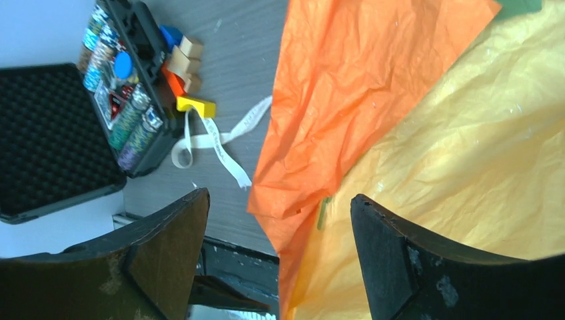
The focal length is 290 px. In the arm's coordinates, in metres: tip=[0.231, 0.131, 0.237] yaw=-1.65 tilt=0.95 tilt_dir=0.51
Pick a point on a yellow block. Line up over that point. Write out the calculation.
Yellow block: pixel (204, 107)
Where the gripper would land: (402, 155)
Gap right in the picture ≈ -0.312 m
Gap up in the picture ≈ 0.061 m
Picture right, in the arm's axes = (cos(yaw), sin(yaw)) = (cos(-1.65), sin(-1.65)) = (-0.079, -0.997)
Picture up, in the arm's axes = (-sin(yaw), cos(yaw)) = (0.997, -0.079)
Move = gap right × picture right + gap up × picture up = -0.312 × (-0.079, -0.997) + 0.061 × (0.997, -0.079) = (0.085, 0.306) m
Goal = tip + move = (0.231, 0.131) + (0.085, 0.306) = (0.316, 0.437) m
Distance to move = √(0.085² + 0.306²) = 0.318 m
Lined up to begin with (within 0.02 m)? 0.318 ≥ 0.02, so no
